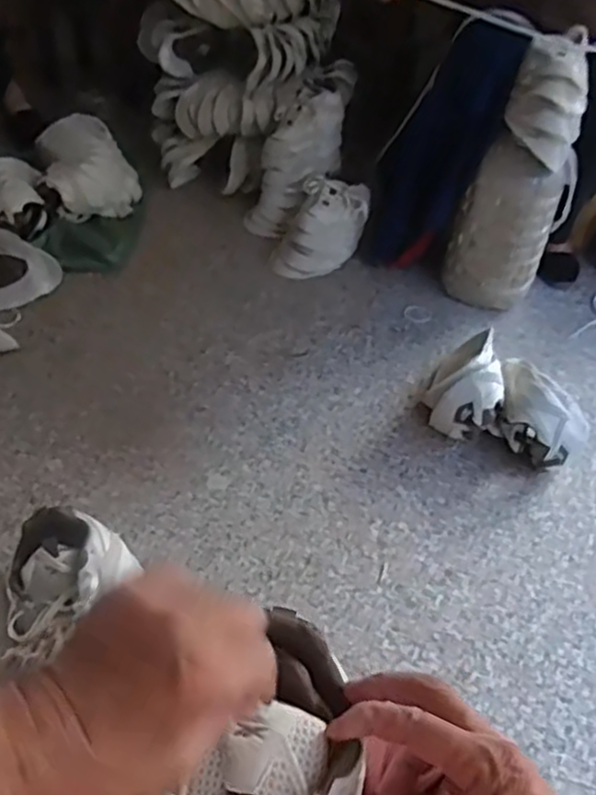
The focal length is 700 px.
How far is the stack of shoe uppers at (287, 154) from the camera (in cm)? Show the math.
Edges: (344, 101), (243, 223)
Actual size ≈ 35.6 cm
Size in pixels = √((344 − 243)² + (223 − 101)²) = 158 px
Depth = focal length × actual size / size in pixels = 700 × 35.6 / 158 = 157.7 cm
